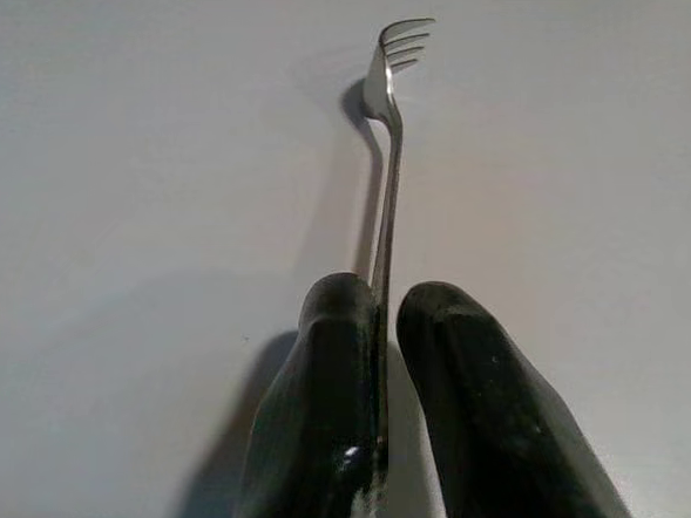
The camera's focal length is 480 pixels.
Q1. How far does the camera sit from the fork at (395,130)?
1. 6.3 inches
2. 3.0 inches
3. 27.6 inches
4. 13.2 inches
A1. 1. 6.3 inches

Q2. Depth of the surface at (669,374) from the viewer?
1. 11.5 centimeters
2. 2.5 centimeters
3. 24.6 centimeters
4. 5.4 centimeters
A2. 1. 11.5 centimeters

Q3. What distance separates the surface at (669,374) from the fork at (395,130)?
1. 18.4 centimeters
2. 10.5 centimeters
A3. 2. 10.5 centimeters

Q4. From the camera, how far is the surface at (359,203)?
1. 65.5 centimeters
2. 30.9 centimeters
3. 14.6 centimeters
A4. 3. 14.6 centimeters

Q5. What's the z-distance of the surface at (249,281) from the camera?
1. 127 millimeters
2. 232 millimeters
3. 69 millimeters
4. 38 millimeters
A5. 1. 127 millimeters

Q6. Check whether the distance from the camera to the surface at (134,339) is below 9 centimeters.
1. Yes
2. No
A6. 2. No

